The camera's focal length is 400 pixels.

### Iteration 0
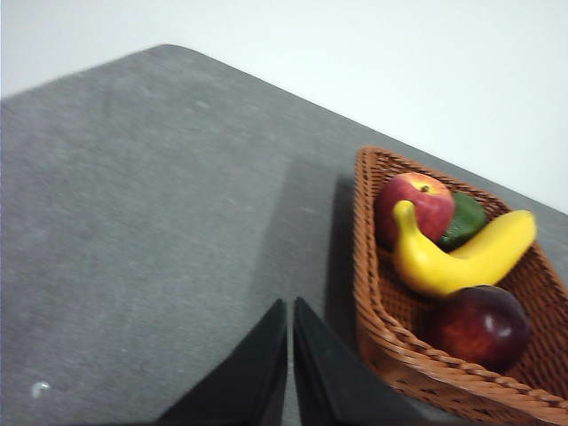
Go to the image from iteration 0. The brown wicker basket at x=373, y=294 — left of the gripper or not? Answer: nope
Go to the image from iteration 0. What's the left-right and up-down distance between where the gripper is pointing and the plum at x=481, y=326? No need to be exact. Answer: right 5 inches / down 3 inches

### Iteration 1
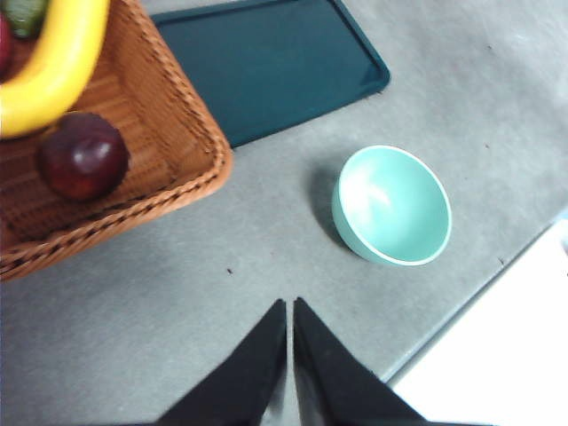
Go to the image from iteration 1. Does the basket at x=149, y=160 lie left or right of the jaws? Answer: left
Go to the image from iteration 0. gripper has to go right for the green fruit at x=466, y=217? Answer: yep

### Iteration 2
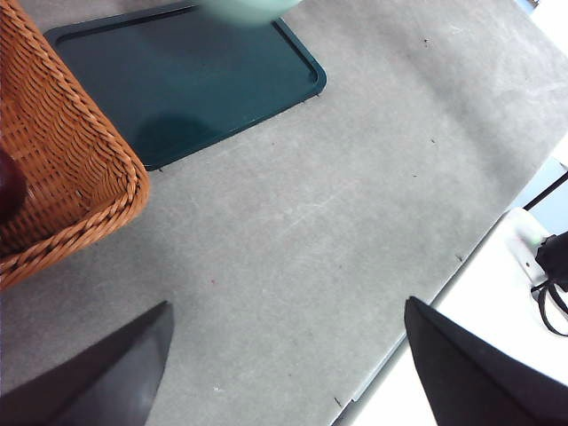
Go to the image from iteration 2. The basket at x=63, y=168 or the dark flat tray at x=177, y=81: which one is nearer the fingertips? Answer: the basket

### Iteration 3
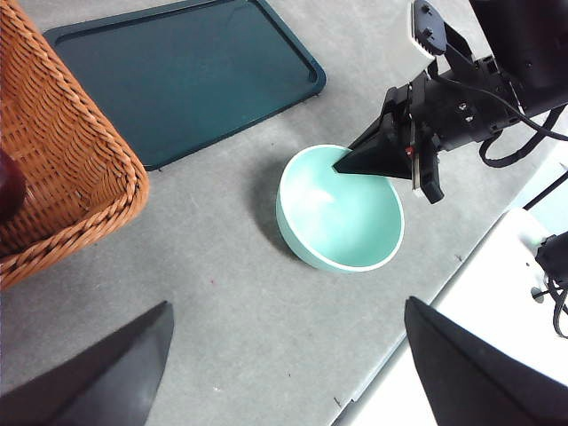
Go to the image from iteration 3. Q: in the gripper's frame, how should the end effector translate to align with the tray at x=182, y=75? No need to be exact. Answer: left 4 inches / up 2 inches
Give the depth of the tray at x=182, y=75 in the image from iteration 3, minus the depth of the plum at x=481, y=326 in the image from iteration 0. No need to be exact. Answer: 6 inches
